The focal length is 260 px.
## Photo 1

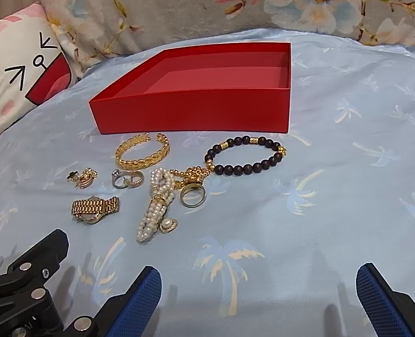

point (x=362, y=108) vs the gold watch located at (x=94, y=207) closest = gold watch located at (x=94, y=207)
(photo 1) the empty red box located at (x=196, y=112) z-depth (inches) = 10.3
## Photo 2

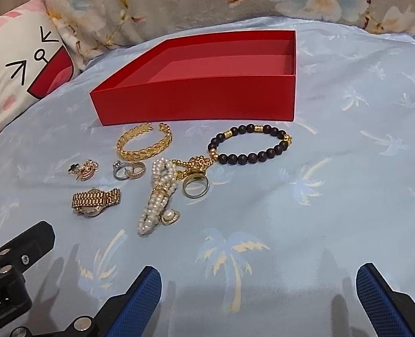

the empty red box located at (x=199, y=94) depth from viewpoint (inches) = 9.7
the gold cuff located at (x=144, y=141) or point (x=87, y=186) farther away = gold cuff located at (x=144, y=141)
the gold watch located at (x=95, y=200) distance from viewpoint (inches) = 7.6
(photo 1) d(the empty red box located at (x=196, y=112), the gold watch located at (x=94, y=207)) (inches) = 5.3
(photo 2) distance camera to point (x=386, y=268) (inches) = 4.5
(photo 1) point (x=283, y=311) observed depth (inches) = 4.7
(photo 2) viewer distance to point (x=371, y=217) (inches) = 5.6
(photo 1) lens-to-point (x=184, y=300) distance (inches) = 5.3
